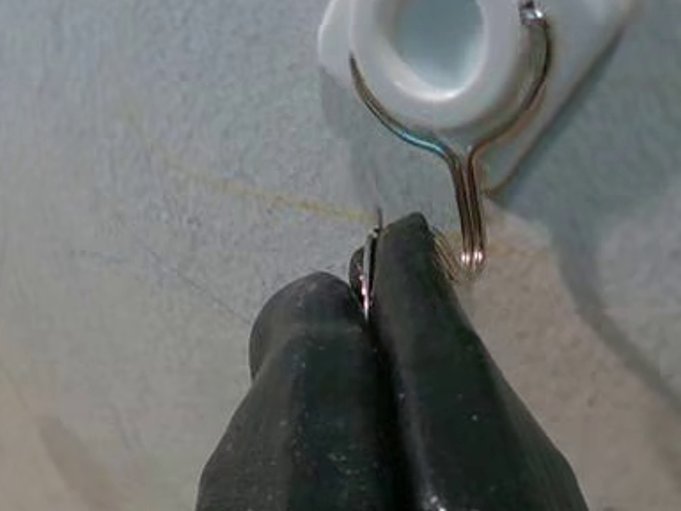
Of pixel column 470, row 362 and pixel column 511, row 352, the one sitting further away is pixel column 511, row 352.
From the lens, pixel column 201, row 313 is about 200mm away.
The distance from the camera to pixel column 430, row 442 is 62mm.
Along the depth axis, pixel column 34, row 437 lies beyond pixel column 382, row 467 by 284mm.
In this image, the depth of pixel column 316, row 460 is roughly 59mm.
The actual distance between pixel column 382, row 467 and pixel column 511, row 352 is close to 83mm.
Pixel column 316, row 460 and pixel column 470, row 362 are 19mm apart.
